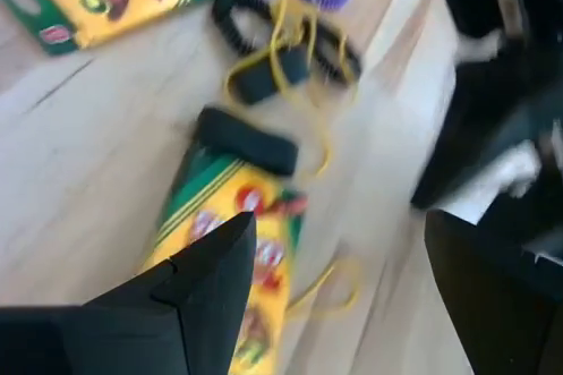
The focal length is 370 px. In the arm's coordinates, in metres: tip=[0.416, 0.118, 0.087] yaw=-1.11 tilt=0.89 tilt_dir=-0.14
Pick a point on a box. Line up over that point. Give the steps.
Box: pixel (220, 203)
Where the gripper would land: (223, 260)
Gap right in the image ≈ -0.009 m
Gap up in the image ≈ 0.025 m
Image right, in the arm's axes = (cos(yaw), sin(yaw)) = (cos(-1.11), sin(-1.11)) = (0.445, -0.896)
Image up, in the arm's axes = (-sin(yaw), cos(yaw)) = (0.896, 0.445)
Move = gap right × image right + gap up × image up = -0.009 × (0.445, -0.896) + 0.025 × (0.896, 0.445) = (0.018, 0.019) m
Target = tip + move = (0.416, 0.118) + (0.018, 0.019) = (0.434, 0.137) m
Distance to move = √(0.018² + 0.019²) = 0.026 m
Already lined up (within 0.02 m)? 0.026 ≥ 0.02, so no
